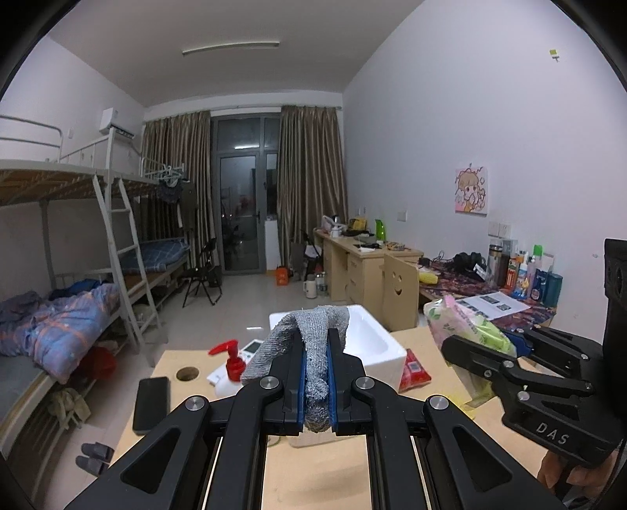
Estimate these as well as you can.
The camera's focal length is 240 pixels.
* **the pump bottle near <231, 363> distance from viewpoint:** 0.3 metres
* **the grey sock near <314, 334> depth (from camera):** 0.1 metres
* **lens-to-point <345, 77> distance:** 2.7 metres
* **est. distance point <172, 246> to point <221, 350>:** 3.3 metres
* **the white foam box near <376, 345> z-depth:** 0.4 metres
